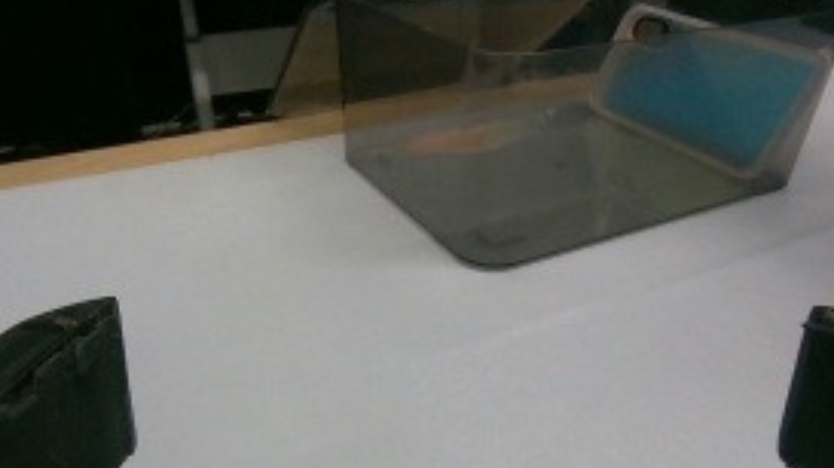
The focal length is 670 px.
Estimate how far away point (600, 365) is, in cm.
25.7
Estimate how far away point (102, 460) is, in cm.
8.4
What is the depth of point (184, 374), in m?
0.254
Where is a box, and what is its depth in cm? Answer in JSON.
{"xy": [581, 96], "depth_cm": 27.8}
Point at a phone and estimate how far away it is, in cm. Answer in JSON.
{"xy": [710, 87], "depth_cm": 31.1}
